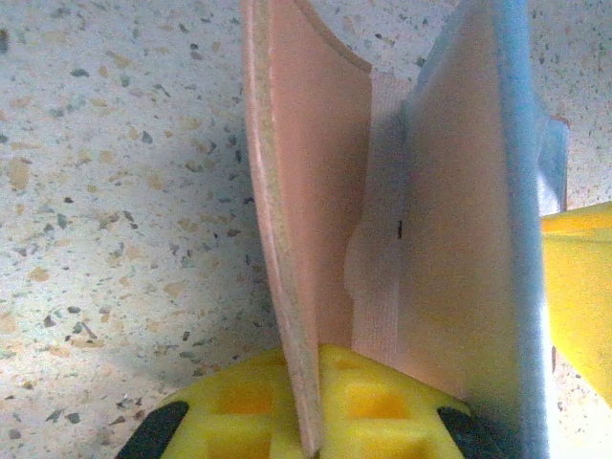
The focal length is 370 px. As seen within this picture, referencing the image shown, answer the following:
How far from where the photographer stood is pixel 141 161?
81mm

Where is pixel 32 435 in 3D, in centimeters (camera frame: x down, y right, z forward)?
(4.2, -5.5, 7.5)

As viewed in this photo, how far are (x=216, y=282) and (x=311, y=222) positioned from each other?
0.027m

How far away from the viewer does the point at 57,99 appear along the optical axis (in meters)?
0.073

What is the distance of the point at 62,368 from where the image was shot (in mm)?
76

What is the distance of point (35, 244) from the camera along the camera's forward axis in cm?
7.3

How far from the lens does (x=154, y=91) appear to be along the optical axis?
8.1cm

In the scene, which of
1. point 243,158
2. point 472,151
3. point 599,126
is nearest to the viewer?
point 472,151

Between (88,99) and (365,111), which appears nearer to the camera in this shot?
(88,99)

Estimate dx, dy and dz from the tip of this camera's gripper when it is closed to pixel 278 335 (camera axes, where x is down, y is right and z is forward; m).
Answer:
(-0.006, -0.008, 0.004)

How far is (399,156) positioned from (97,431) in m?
0.103

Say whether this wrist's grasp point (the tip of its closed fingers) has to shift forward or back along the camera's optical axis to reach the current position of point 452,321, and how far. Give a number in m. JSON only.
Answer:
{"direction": "back", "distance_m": 0.019}

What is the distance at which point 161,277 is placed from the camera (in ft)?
0.276

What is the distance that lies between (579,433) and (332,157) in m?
0.182

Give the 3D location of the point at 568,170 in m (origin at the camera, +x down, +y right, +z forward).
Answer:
(-0.024, 0.110, 0.154)

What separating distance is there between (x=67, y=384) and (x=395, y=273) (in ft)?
0.285

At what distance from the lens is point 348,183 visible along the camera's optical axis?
0.103 m

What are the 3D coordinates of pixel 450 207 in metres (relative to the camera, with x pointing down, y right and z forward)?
(-0.004, 0.029, 0.076)

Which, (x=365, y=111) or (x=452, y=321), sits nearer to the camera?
(x=452, y=321)

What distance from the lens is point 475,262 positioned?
0.212 feet

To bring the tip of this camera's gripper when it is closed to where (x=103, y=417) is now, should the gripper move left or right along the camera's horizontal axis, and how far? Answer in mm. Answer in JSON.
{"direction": "left", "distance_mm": 45}

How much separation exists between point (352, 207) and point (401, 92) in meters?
0.038

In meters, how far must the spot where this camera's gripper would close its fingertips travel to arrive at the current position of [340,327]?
0.015

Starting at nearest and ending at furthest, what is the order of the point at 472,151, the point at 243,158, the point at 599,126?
the point at 472,151
the point at 243,158
the point at 599,126

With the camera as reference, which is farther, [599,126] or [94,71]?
[599,126]

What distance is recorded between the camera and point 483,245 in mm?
62

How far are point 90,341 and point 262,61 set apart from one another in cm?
6.7
